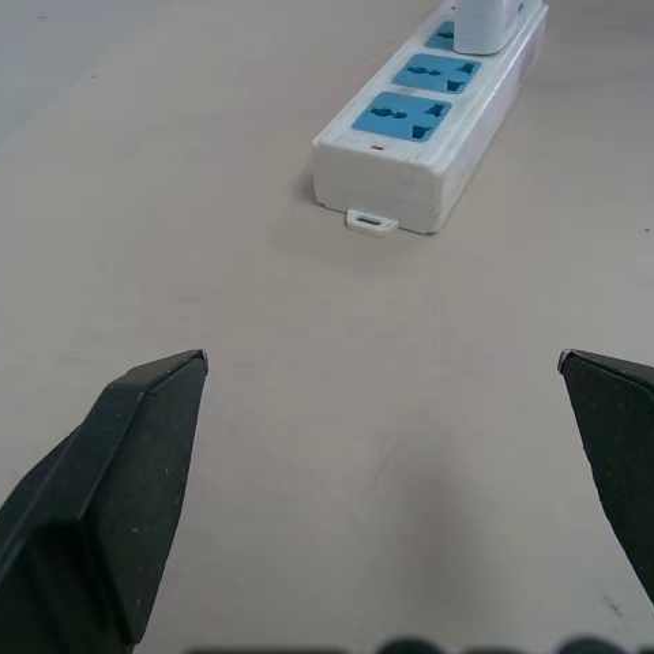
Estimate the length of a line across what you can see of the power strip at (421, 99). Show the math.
Real size ≈ 5.8 cm
Endpoints: (377, 74), (489, 139)
Size in the image = √((489 − 377)² + (139 − 74)²) = 129 px
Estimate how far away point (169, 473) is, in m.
0.080
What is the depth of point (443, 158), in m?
0.200
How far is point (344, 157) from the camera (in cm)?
21.1
